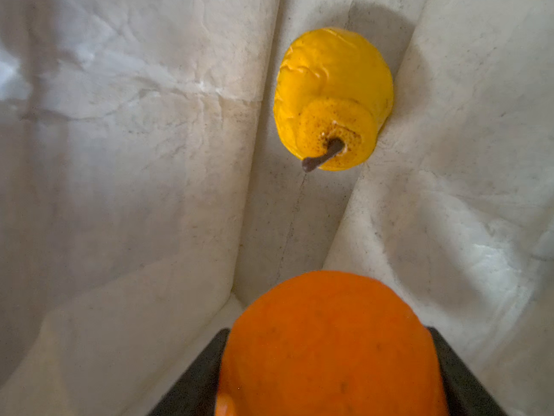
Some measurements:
Question: Between the point at (x=42, y=56) and the point at (x=126, y=152), which is at greater depth?
Answer: the point at (x=126, y=152)

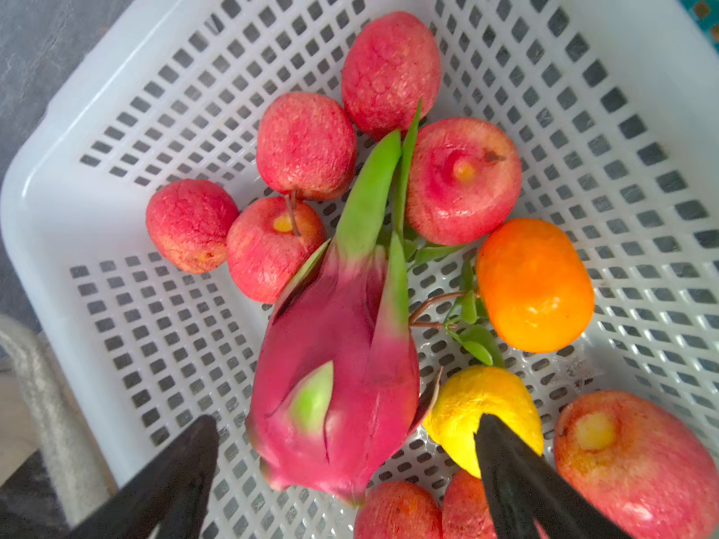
Question: Between the point at (x=279, y=120) and the point at (x=174, y=267), which is at greater depth?
Answer: the point at (x=174, y=267)

